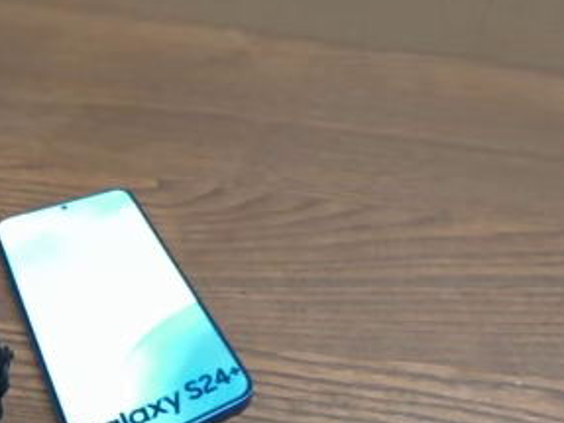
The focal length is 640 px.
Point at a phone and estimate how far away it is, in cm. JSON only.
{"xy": [148, 380], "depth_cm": 26.7}
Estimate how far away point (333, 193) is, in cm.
41.2
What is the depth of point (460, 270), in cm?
36.3
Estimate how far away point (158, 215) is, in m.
0.37
